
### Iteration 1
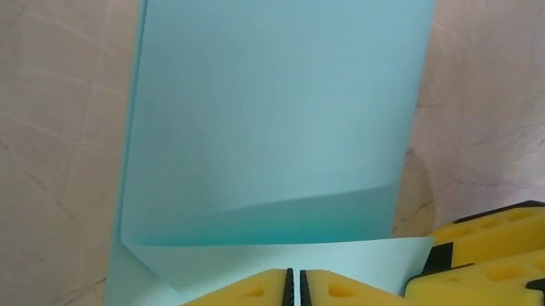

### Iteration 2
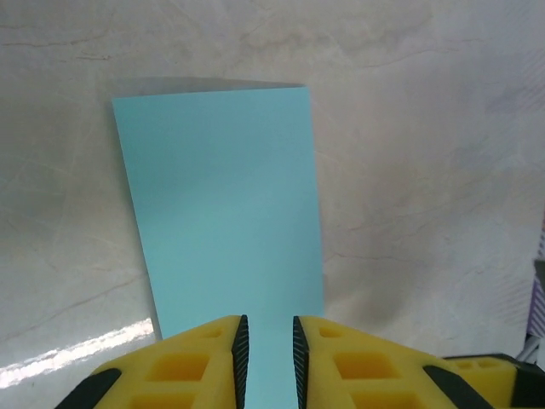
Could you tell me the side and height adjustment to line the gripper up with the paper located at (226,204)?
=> left: 0.020m, up: 0.005m
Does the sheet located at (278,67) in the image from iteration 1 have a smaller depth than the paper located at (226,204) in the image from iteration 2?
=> yes
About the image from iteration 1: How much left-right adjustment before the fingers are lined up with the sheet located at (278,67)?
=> left: 0.004m
